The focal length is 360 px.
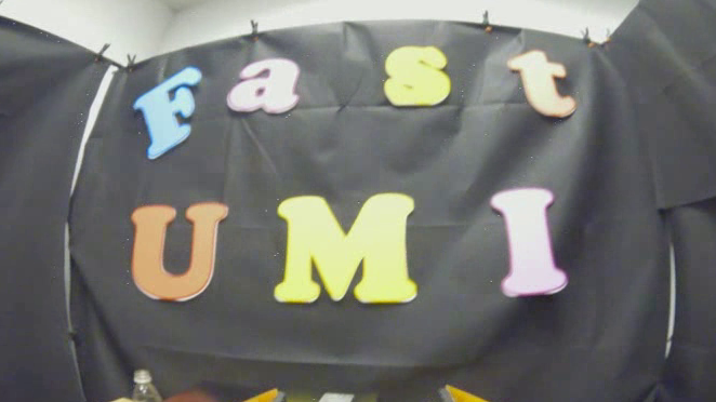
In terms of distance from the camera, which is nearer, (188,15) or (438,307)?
(438,307)

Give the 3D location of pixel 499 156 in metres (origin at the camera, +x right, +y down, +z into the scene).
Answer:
(0.398, -0.157, 0.925)

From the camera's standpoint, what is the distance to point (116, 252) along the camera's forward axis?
2.996 ft

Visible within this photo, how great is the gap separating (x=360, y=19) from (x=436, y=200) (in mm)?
821

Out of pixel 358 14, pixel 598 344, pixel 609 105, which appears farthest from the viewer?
pixel 358 14

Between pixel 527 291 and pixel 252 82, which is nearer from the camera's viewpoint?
pixel 527 291

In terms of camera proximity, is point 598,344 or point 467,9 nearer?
point 598,344

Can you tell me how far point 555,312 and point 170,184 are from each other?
1.212 m

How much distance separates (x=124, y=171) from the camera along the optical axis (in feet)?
3.297

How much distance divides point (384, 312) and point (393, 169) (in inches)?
17.31

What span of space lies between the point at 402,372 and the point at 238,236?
1.988 feet

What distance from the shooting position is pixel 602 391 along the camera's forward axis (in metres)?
0.646

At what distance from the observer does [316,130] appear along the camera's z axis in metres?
1.000

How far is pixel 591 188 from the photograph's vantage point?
2.773 ft

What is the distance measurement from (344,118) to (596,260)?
2.829 feet

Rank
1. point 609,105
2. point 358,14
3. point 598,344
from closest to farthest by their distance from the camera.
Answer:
point 598,344
point 609,105
point 358,14

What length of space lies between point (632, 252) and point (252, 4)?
1.720 m

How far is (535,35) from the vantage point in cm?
105.2

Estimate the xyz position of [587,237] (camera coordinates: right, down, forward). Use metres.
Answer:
(0.643, 0.084, 0.811)

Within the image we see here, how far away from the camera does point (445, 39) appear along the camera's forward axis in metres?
1.088

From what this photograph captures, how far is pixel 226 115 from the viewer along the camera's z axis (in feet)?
3.444

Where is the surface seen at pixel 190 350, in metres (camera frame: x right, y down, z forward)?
(-0.474, 0.459, 0.801)

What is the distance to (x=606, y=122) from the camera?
90.0cm
